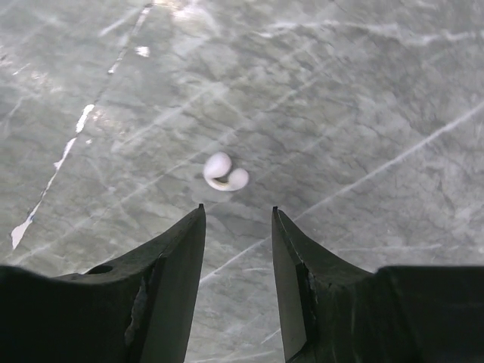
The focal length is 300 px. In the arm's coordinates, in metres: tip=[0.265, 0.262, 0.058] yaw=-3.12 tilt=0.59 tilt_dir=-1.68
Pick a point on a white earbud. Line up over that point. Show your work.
White earbud: at (217, 166)
Going straight down, the gripper lands at: (233, 187)
Error right in the image ≈ -0.010 m
Error up in the image ≈ 0.014 m
Image right, in the arm's axes = (cos(yaw), sin(yaw)) = (cos(-3.12), sin(-3.12)) = (-1.000, -0.022)
Image up, in the arm's axes = (-sin(yaw), cos(yaw)) = (0.022, -1.000)
Move = error right × image right + error up × image up = -0.010 × (-1.000, -0.022) + 0.014 × (0.022, -1.000) = (0.010, -0.014) m
New position = tip + move = (0.265, 0.262) + (0.010, -0.014) = (0.275, 0.248) m
Length of the move = √(0.010² + (-0.014)²) = 0.017 m
Lined up before moving (within 0.02 m)? 0.017 < 0.02, so yes
